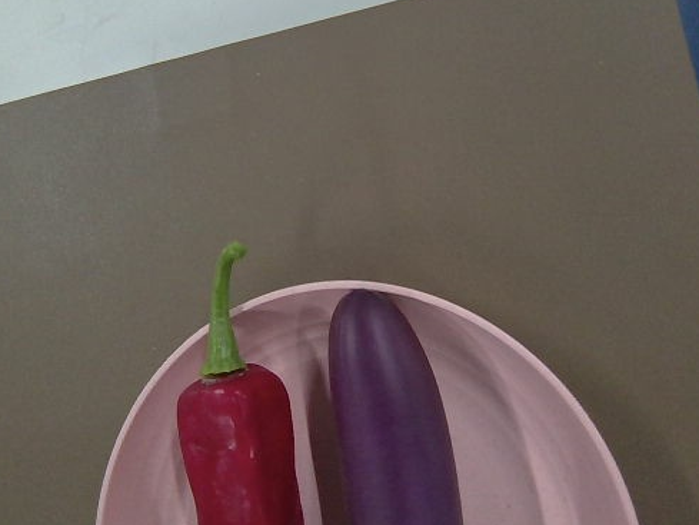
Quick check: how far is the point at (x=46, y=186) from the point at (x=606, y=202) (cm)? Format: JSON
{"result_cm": 25.9}
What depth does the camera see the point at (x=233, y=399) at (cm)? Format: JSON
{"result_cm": 23.7}
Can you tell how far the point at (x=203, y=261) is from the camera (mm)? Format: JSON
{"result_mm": 299}
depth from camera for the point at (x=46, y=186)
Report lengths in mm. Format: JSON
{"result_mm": 325}
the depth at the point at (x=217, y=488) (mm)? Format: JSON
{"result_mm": 236}
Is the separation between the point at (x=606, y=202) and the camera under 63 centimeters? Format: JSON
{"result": true}
